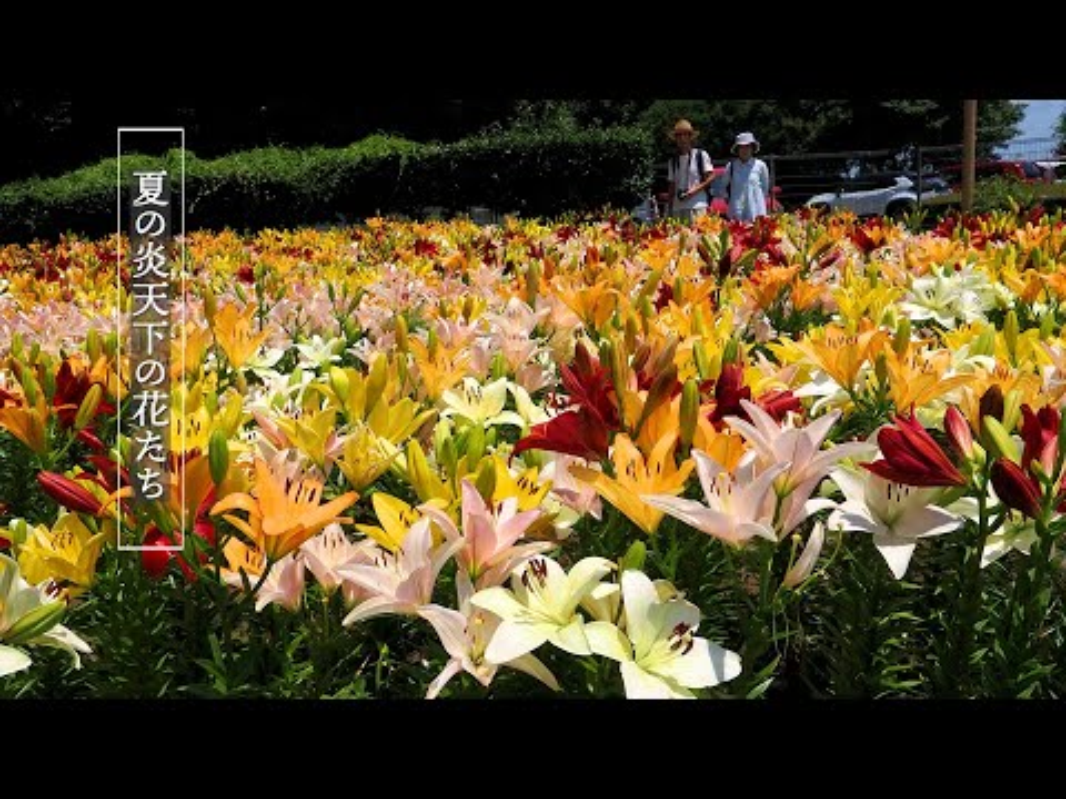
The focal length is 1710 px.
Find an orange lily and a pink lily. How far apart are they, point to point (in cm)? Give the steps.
Orange lily: at (283, 509), depth ~ 191.6 cm
Pink lily: at (727, 500), depth ~ 195.0 cm
Offset in the image plane ~ 50.2 cm
Depth offset = 195.0 - 191.6 = 3.4 cm
Distance = sqrt(offset in the image plane**2 + depth offset**2) = sqrt(50.2**2 + 3.4**2) = 50.3 cm
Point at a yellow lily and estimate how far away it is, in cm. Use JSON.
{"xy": [638, 478], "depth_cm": 198.7}
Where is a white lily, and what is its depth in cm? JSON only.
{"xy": [660, 644], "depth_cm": 185.2}
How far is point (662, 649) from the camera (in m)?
1.849
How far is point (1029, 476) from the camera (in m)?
1.951
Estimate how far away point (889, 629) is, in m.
2.055
